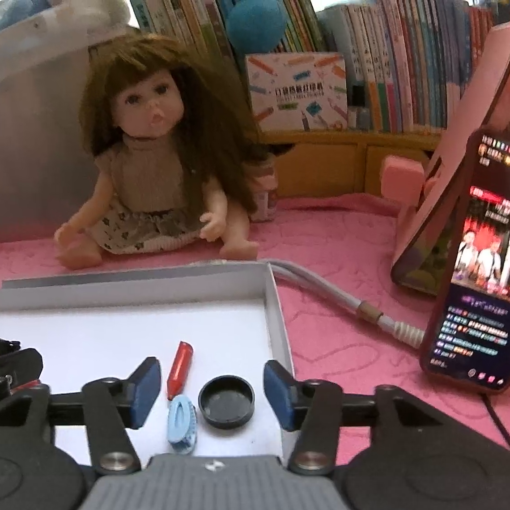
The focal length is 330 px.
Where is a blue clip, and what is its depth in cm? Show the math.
Pixel: (183, 414)
Edge pixels: (167, 424), (197, 424)
Size in the image = 197 − 167 = 30 px
Physical size ≈ 1.7 cm
Distance = focal length × physical size / size in the image = 330 × 1.7 / 30 = 18.7 cm
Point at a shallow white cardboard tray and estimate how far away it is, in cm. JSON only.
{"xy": [91, 328], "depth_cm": 26.5}
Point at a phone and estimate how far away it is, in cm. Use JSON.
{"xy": [483, 317], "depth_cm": 16.3}
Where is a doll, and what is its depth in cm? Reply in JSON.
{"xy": [170, 134], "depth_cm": 29.9}
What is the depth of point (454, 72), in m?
0.306
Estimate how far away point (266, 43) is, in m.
0.310
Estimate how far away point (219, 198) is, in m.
0.313
